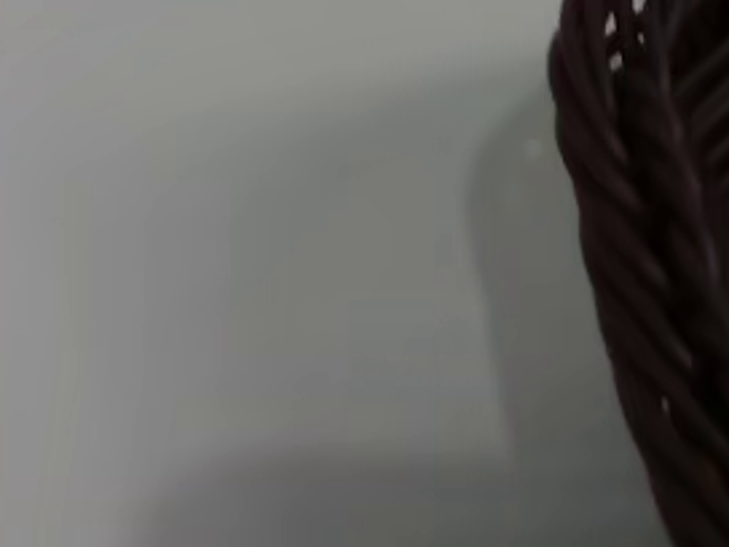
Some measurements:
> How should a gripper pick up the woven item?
Pinch its braided rim gently but firmly and lift it slowly so the weave isn't bent.
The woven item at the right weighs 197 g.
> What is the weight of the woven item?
197 g
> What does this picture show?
It shows a close, blurry view of the edge of a dark brown woven basket at the right, beside a plain grey-white surface with soft shadows.
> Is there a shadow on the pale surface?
Yes, there is.
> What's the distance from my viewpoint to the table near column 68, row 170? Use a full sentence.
The camera depth at the table near column 68, row 170 is 41.3 centimeters.
